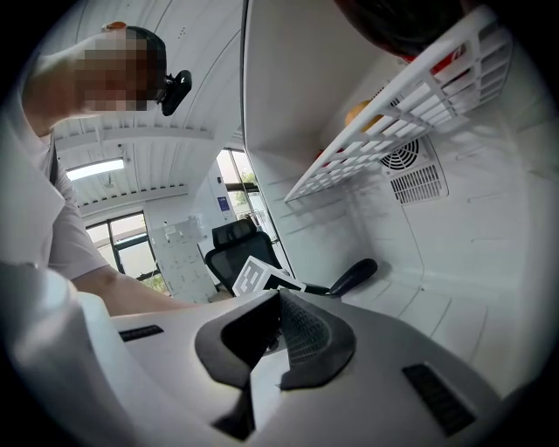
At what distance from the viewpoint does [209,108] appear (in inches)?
54.08

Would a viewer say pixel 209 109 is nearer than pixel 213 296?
Yes

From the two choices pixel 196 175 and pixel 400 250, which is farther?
pixel 196 175

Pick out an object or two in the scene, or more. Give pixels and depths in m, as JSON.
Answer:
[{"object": "eggplant", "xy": [354, 275], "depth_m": 0.248}]

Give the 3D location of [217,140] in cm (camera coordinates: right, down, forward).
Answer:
(-105.3, -140.7, 188.4)

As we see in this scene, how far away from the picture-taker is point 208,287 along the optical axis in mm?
2482

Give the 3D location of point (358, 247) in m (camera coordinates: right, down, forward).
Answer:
(0.206, 0.064, 0.316)

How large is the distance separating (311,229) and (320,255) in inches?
2.62

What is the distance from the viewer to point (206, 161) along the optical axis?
228.9cm

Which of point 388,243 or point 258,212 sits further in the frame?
point 258,212

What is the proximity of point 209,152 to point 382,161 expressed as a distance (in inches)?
106.88

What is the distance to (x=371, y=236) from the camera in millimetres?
285

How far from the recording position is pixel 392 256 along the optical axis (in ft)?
0.782

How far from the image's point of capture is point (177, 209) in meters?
2.673

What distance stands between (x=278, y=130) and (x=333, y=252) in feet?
1.018

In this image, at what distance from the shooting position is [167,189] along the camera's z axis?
2.594m

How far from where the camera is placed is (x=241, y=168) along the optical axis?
4734 millimetres

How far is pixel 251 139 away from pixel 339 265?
1.188ft
